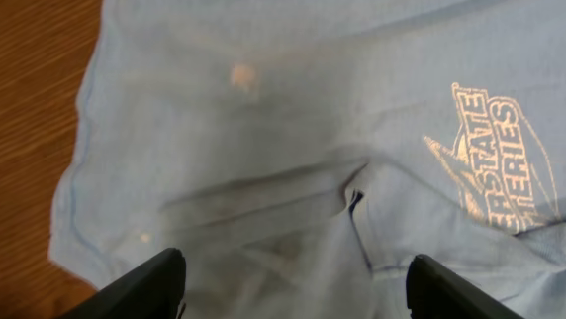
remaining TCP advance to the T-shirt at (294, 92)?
112 mm
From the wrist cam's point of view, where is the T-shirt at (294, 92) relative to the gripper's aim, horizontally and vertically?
Left 2 mm, up 21 mm
